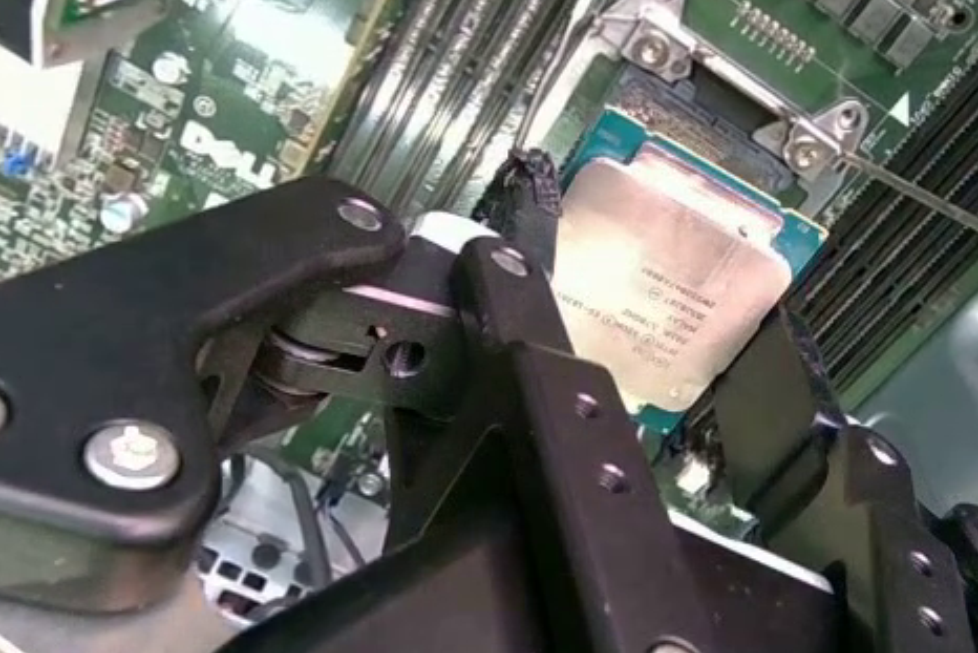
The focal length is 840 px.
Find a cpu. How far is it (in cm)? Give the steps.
Position in the image: (666, 288)
Edge pixels: (562, 202), (752, 337)
Apparent size = √((752 − 562)² + (337 − 202)²) = 233 px
Real size ≈ 4.4 cm
Depth = focal length × real size ÷ apparent size = 840 × 4.4 ÷ 233 = 15.9 cm
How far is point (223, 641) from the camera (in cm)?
6.4
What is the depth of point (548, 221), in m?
0.13
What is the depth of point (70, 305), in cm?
7.1
